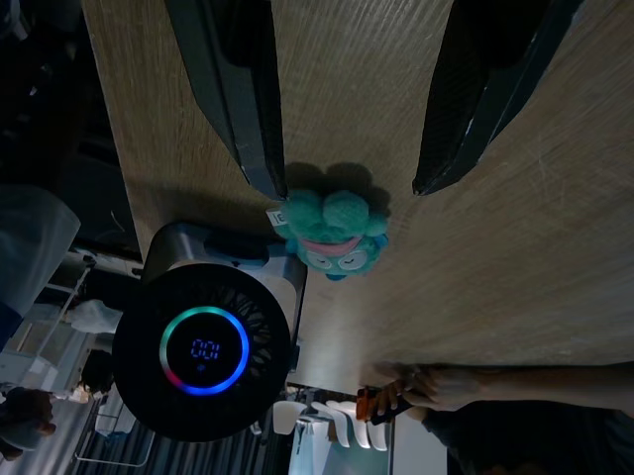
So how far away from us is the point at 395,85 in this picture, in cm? Its depth is about 20.0 centimeters.
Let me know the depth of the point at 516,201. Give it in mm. The point at 516,201 sits about 275 millimeters away.
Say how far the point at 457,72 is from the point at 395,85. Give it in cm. That's roughly 12.9 centimeters.
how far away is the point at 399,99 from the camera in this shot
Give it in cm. 20.7 centimeters.
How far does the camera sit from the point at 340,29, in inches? 7.0 inches, roughly.
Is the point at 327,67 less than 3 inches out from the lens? No
